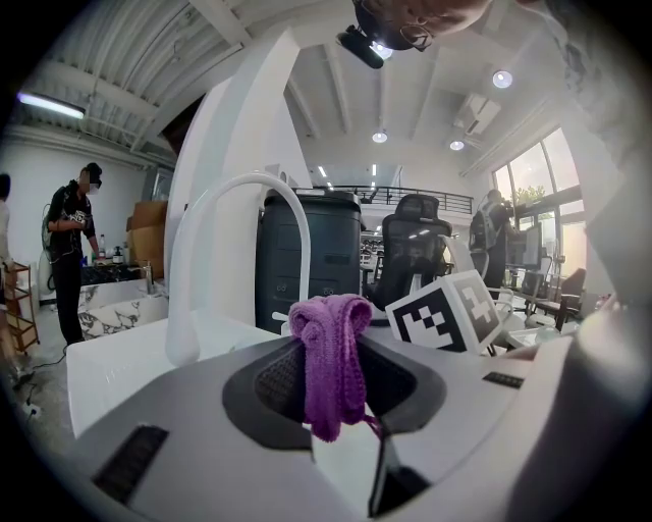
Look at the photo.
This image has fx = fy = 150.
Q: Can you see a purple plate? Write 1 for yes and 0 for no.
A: 0
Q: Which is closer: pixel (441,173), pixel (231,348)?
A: Pixel (231,348).
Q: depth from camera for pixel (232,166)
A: Roughly 49 cm.
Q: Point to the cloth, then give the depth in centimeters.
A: (331,357), 8 cm
